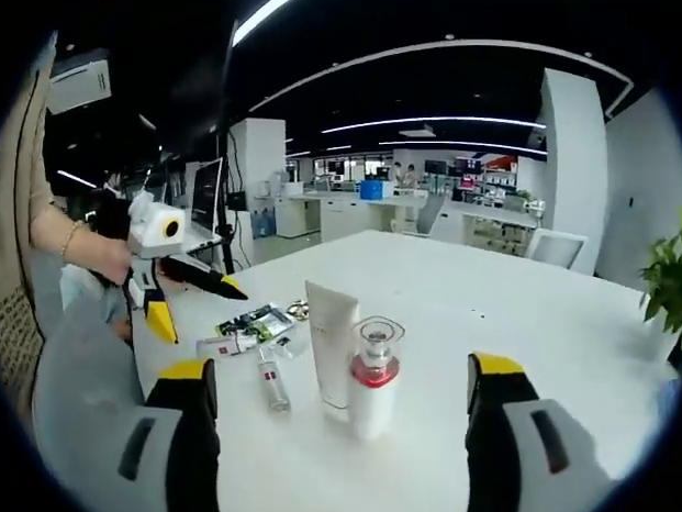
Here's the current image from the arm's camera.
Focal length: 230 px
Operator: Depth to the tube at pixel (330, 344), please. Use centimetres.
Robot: 21.1 cm
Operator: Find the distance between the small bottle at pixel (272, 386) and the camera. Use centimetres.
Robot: 26.9 cm
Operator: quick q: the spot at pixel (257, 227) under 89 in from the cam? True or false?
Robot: False
